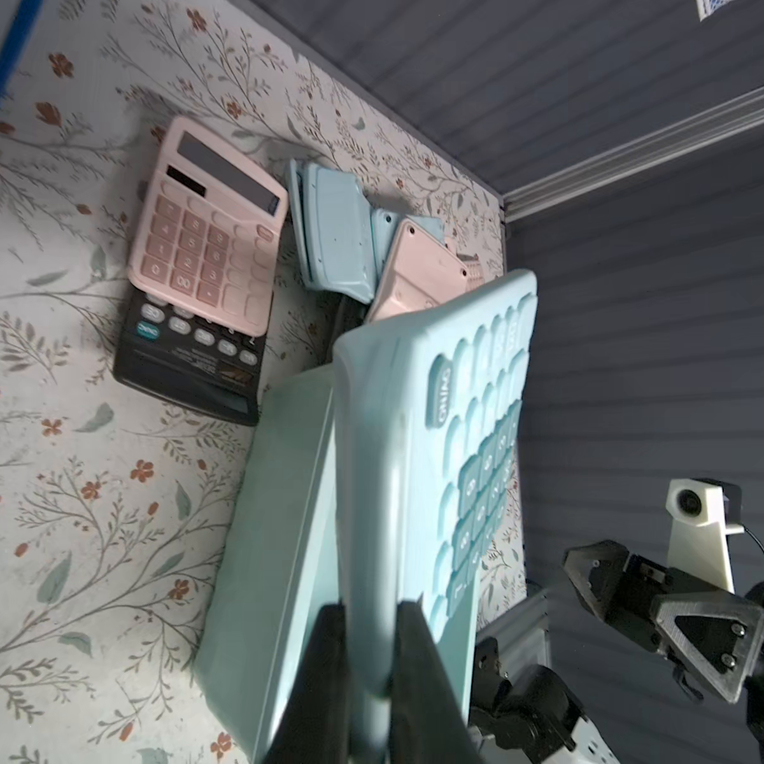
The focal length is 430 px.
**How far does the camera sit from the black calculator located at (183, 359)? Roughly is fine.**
34 centimetres.

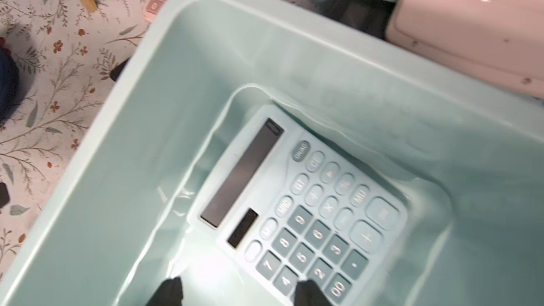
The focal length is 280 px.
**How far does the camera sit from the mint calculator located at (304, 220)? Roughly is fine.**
23 centimetres.

